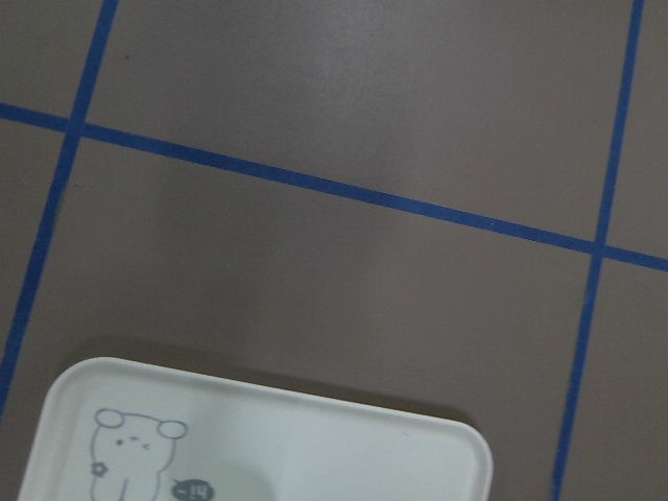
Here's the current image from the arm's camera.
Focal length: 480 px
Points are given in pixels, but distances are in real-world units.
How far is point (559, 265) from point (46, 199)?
38.2 cm
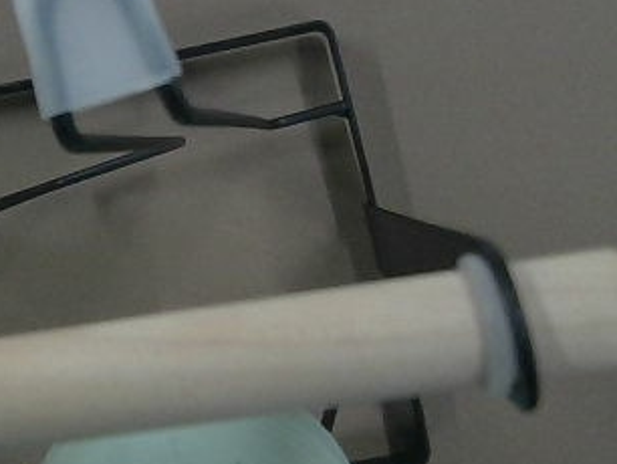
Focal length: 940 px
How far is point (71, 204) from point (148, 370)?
18.8 cm
